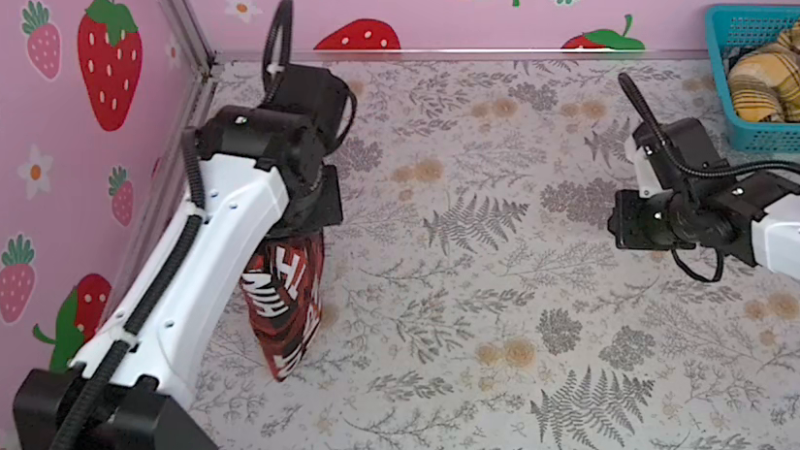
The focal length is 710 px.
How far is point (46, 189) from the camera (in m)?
0.85
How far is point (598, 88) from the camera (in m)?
1.20
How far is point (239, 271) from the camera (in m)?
0.52
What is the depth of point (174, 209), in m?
1.06
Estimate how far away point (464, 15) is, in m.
1.20
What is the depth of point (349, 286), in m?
0.96
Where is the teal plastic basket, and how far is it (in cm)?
(790, 74), 106.1 cm
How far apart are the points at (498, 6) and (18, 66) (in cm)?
67.4
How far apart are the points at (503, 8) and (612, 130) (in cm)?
27.2
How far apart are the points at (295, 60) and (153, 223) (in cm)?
34.7
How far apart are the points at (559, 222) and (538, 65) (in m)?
0.32
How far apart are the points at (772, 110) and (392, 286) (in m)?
0.60
